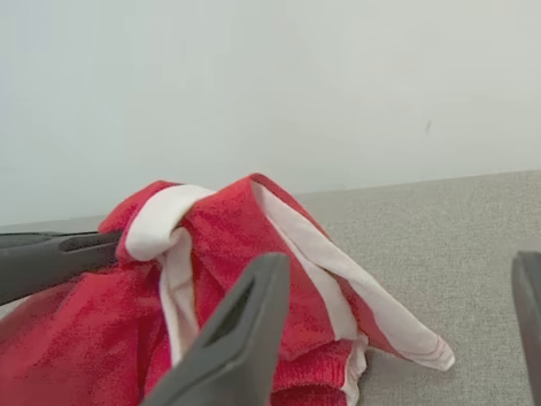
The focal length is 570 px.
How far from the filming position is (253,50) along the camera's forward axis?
25.46 inches

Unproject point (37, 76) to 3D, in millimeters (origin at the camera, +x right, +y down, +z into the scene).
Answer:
(-268, -150, 753)

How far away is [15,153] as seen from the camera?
823 millimetres

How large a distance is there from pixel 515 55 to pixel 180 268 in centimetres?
46.4

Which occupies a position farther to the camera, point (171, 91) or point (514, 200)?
point (171, 91)

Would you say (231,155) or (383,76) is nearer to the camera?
(383,76)

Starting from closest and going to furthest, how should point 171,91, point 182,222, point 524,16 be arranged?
point 182,222, point 524,16, point 171,91

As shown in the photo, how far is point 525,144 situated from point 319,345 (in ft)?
1.452

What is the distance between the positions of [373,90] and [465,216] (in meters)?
0.260

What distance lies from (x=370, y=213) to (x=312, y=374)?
0.679ft

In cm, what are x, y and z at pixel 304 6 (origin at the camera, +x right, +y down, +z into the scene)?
(3.7, -20.7, 60.4)

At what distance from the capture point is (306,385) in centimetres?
27.4

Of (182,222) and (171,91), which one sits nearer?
(182,222)

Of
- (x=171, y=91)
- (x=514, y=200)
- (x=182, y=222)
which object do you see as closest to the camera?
(x=182, y=222)

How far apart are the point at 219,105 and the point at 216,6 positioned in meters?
0.112

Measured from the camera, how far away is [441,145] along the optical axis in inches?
24.70

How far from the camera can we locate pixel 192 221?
0.751 ft

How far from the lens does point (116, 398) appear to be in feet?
0.798

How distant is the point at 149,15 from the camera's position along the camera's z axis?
66.7cm

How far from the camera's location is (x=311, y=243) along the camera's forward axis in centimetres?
23.2

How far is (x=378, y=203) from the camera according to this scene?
467 millimetres

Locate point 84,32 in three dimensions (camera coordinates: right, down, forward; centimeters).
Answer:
(-20.3, -19.2, 70.4)

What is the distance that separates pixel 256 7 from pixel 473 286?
1.367 ft
